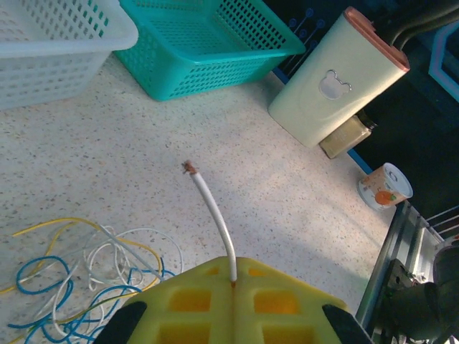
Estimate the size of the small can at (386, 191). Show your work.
True size ≈ 7.2 cm
Opposite edges: (373, 171), (395, 204)
Apparent size = √((395 − 373)² + (204 − 171)²) = 40 px
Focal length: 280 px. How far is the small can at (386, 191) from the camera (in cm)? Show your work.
Distance from the camera = focal length × true size / apparent size = 280 × 7.2 / 40 = 50.4 cm
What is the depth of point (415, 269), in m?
0.49
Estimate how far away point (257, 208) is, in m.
0.38
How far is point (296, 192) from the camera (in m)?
0.44
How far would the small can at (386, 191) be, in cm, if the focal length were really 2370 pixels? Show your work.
Distance from the camera = focal length × true size / apparent size = 2370 × 7.2 / 40 = 426.6 cm
